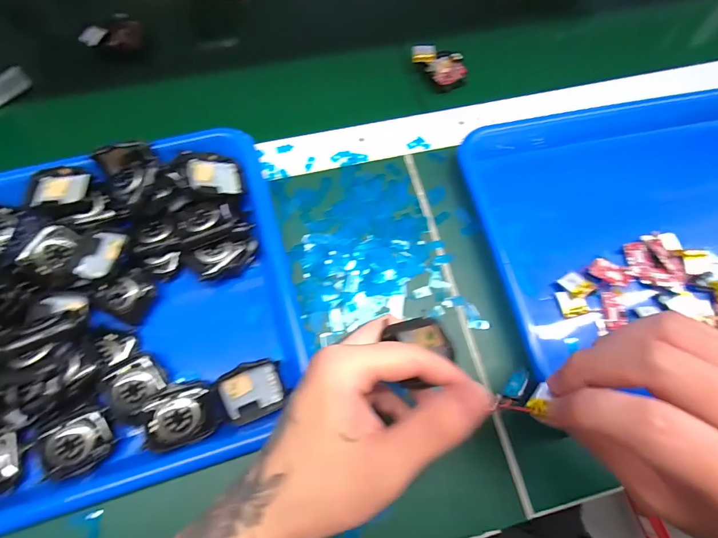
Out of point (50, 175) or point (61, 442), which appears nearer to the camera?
point (61, 442)

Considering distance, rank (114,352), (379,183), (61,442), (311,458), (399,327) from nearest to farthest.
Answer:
(311,458) < (399,327) < (61,442) < (114,352) < (379,183)

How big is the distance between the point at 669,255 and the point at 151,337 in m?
0.412

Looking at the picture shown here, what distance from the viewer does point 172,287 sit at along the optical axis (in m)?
0.295

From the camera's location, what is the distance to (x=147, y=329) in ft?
0.943

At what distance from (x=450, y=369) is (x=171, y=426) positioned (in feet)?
0.585

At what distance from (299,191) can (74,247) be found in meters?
0.176

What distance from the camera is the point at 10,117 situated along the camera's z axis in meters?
0.370

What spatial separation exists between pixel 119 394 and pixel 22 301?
0.323 ft

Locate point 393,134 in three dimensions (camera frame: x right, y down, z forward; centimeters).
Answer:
(3.2, -12.7, 35.8)

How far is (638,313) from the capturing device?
11.92 inches

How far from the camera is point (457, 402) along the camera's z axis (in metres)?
0.167

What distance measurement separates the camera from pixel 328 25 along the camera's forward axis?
3.227ft

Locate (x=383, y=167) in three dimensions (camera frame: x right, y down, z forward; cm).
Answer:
(2.3, -9.3, 34.6)

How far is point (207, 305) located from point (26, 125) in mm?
290

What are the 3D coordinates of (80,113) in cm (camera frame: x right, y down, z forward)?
(-30.3, -16.9, 41.4)

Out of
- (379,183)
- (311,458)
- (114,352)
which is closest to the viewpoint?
(311,458)

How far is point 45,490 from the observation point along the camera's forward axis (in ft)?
0.791

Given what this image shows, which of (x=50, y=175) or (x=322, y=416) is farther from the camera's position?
(x=50, y=175)

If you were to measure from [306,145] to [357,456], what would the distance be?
272 mm

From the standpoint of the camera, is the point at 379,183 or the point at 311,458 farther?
the point at 379,183

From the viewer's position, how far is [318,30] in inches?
38.84

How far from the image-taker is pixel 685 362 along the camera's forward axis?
0.479 feet
